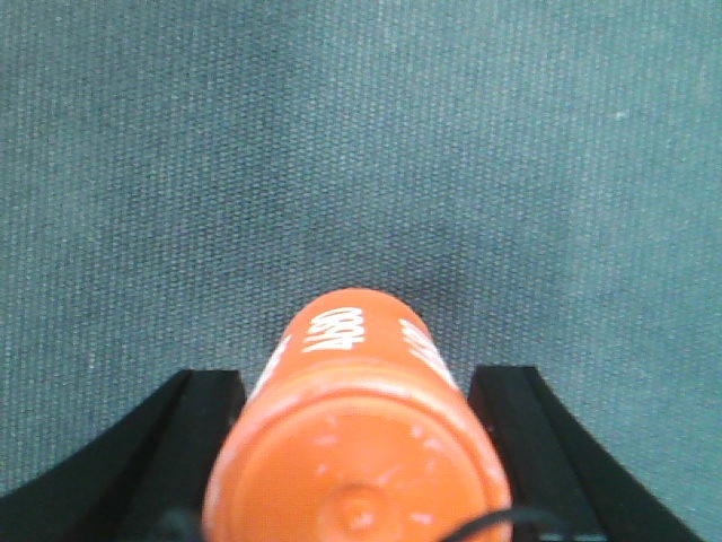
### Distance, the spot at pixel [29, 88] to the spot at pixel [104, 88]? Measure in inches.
0.8in.

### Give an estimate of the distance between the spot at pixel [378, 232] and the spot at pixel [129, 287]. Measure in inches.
3.2in.

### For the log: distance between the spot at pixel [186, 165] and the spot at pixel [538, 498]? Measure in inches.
5.4in.

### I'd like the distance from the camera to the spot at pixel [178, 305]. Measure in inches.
6.9in.

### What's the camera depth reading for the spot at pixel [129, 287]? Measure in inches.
6.9in.

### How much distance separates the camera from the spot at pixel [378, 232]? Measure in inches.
6.6in.

